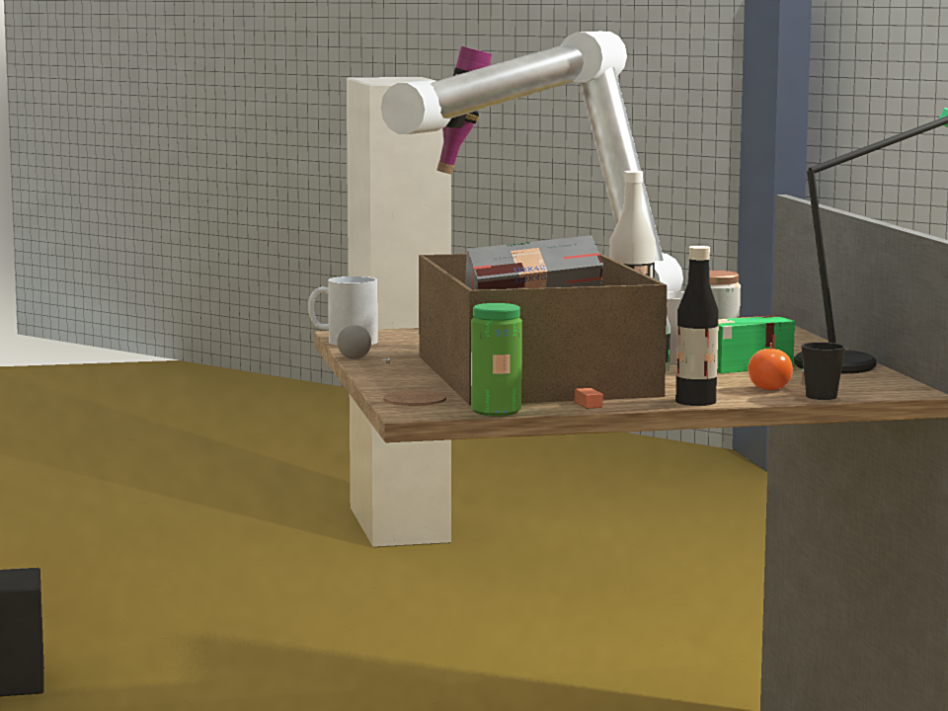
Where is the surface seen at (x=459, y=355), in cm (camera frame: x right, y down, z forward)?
(-2.1, -0.1, 293.9)

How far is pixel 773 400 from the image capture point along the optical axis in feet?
9.591

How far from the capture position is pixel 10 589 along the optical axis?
3884mm

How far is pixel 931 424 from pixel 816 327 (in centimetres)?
48.7

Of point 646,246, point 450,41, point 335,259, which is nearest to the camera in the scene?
point 646,246

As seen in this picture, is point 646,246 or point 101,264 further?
point 101,264

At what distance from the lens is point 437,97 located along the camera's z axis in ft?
10.902

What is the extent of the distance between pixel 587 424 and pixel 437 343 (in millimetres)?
369

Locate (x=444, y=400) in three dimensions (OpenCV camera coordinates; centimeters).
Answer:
(-4.3, 6.7, 291.3)

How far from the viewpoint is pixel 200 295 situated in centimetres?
734.4

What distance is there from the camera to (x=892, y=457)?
10.423 ft

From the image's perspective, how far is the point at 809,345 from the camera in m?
2.959

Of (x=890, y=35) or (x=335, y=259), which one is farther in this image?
(x=335, y=259)

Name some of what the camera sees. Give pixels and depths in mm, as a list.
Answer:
- cup (822, 369): 2913 mm
- bottle (697, 335): 2863 mm

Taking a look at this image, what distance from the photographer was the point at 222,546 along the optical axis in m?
4.975

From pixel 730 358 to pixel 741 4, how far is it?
2.895m

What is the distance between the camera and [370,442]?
4935mm

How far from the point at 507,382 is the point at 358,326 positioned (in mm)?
498
